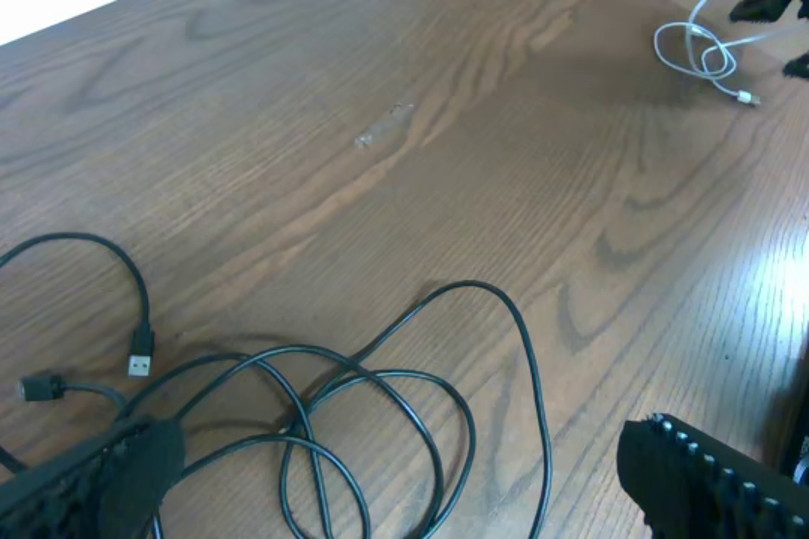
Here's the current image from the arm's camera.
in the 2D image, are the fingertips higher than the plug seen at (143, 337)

No.

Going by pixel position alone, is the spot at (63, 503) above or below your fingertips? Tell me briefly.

In the photo, the spot at (63, 503) is below the fingertips.

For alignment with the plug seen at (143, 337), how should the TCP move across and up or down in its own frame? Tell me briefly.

The gripper should go 17.6 cm left and 11.2 cm down.

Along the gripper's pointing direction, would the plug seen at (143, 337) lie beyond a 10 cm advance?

Yes.

